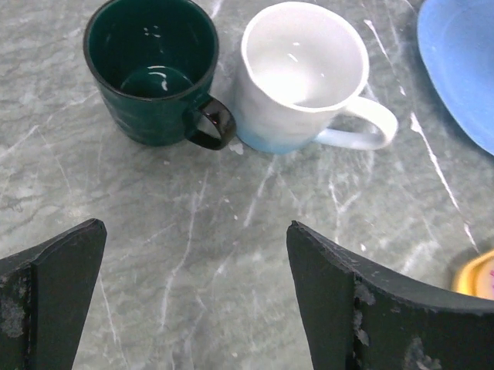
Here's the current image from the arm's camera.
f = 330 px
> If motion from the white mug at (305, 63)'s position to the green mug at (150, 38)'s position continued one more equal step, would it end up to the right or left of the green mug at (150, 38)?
left
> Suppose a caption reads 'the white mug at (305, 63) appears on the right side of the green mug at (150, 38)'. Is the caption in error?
no
